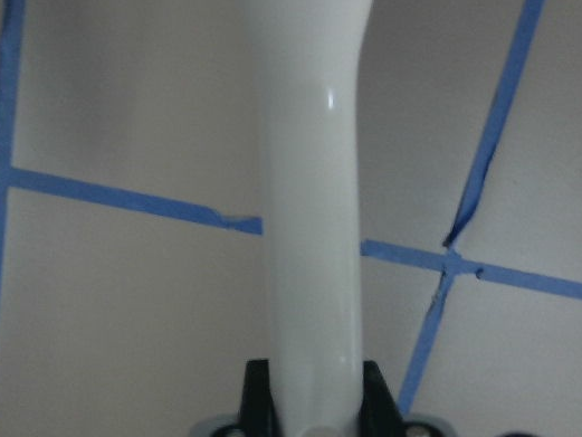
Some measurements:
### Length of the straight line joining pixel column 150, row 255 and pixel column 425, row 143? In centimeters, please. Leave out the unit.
15.3

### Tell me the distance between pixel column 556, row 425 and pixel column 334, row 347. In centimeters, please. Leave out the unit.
27.9

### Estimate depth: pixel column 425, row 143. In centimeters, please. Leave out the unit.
26.6

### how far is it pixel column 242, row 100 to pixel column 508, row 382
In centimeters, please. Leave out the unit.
23.0

